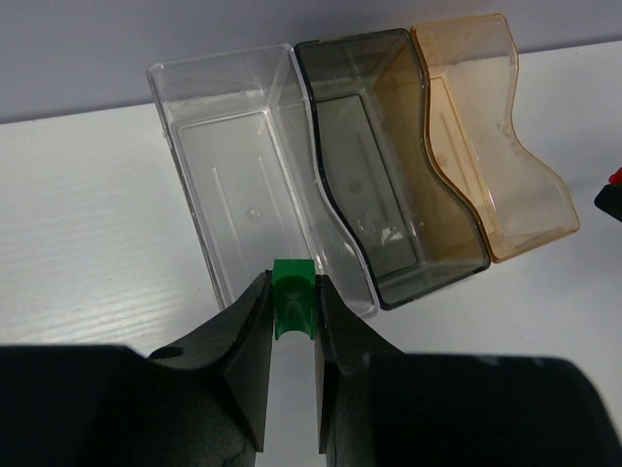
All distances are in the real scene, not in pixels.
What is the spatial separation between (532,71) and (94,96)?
0.367 meters

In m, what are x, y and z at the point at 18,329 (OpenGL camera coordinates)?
(-0.166, -0.053, -0.215)

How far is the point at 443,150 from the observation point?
31.0cm

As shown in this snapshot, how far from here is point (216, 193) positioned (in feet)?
0.840

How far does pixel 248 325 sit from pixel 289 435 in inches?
7.46

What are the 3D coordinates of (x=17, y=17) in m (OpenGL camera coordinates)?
(-0.123, 0.092, -0.159)

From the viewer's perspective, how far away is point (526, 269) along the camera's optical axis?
0.317 meters

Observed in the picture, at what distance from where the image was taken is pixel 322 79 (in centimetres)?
26.8

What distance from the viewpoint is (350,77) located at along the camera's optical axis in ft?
0.907

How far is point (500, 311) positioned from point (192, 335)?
0.936ft

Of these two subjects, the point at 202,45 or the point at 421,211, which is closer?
the point at 202,45

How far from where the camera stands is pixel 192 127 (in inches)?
10.14

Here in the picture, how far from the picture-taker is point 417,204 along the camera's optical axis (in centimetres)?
28.4

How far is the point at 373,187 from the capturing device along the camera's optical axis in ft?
0.943

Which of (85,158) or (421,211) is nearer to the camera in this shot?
(85,158)

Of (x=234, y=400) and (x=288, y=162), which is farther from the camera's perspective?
(x=288, y=162)

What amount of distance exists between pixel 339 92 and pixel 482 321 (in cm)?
21.0

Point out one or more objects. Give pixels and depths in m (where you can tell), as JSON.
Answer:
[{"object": "clear box", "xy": [243, 196]}, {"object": "green brick", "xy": [293, 306], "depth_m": 0.134}, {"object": "dark grey box", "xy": [369, 174], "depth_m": 0.288}]
